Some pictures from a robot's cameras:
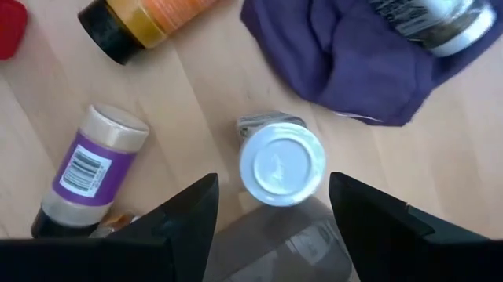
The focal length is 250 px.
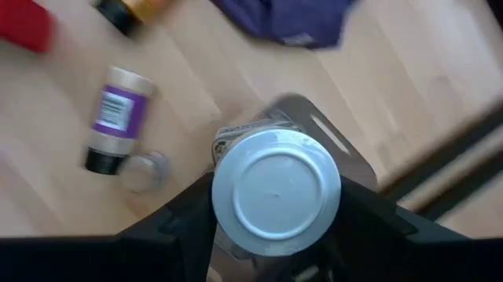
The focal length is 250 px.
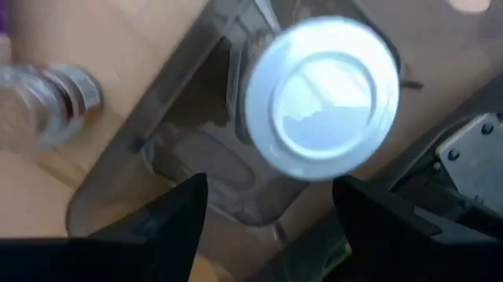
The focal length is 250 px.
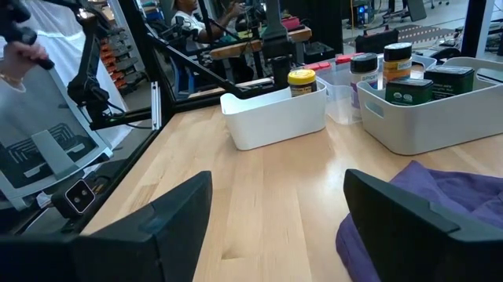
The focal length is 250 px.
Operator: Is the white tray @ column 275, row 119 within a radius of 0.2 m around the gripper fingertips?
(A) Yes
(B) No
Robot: (B) No
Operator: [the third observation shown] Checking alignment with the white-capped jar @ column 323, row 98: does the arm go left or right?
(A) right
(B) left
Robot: (A) right
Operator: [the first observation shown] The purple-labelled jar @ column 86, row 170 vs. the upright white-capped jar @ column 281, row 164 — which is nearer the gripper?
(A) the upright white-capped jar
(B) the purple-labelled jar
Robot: (A) the upright white-capped jar
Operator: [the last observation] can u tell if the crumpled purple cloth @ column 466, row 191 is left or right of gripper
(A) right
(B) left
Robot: (A) right
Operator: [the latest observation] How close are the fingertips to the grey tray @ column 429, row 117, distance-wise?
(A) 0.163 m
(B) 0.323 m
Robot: (B) 0.323 m
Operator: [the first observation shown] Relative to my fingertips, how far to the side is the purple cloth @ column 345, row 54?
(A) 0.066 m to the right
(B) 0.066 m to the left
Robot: (A) 0.066 m to the right
